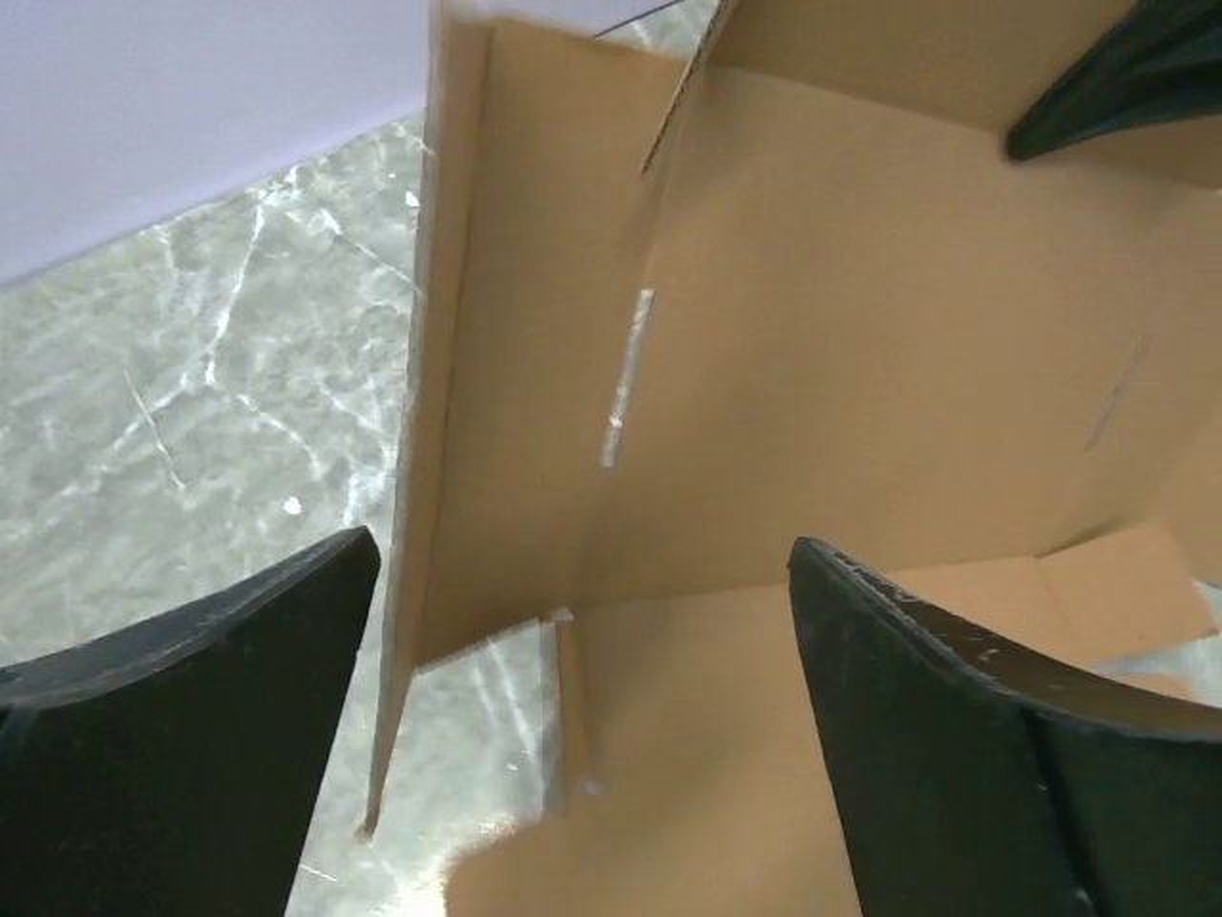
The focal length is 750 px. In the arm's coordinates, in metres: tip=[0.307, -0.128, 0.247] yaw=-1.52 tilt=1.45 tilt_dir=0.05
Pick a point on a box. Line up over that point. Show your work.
Box: at (753, 295)
Spot straight below the gripper: (600, 737)
Gap right in the picture ≈ 0.051 m
Gap up in the picture ≈ 0.111 m
Picture right, in the arm's axes = (cos(yaw), sin(yaw)) = (cos(-1.52), sin(-1.52)) = (0.051, -0.999)
Picture up, in the arm's axes = (-sin(yaw), cos(yaw)) = (0.999, 0.051)
Move = gap right × picture right + gap up × picture up = 0.051 × (0.051, -0.999) + 0.111 × (0.999, 0.051) = (0.113, -0.045) m
New position = tip + move = (0.307, -0.128) + (0.113, -0.045) = (0.420, -0.173) m
Length of the move = √(0.113² + (-0.045)²) = 0.122 m
Lined up before the move (within 0.02 m)? 0.122 ≥ 0.02, so no
